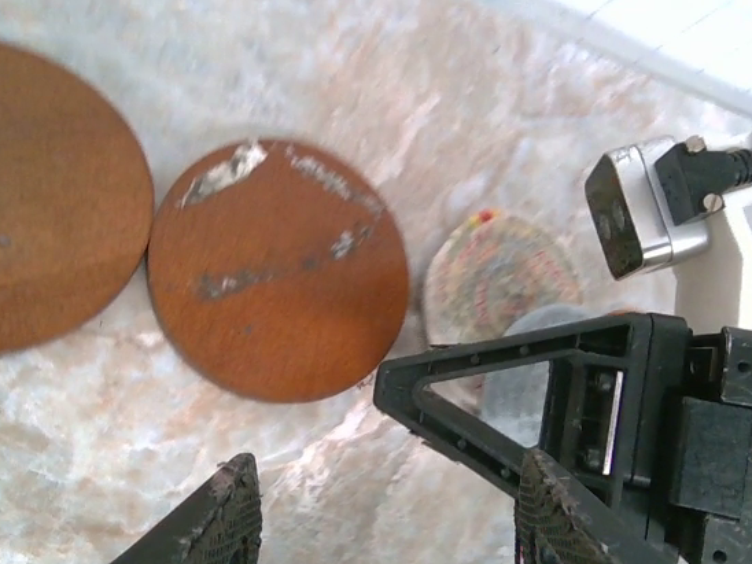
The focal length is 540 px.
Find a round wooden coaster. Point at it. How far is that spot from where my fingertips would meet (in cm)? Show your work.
Where the fingertips would meet: at (388, 481), depth ~ 9.6 cm
Round wooden coaster: at (48, 194), depth ~ 18.1 cm
Ahead = object depth - fingertip depth = 18.1 - 9.6 = 8.5 cm
Right of the fingertips ~ -11.4 cm
Down from the fingertips ~ -6.8 cm
Distance = sqrt(ahead**2 + right**2 + down**2) = sqrt(8.5**2 + (-11.4)**2 + (-6.8)**2) = 15.8 cm
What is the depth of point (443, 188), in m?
0.278
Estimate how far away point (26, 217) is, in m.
0.176
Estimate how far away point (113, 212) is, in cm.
18.9
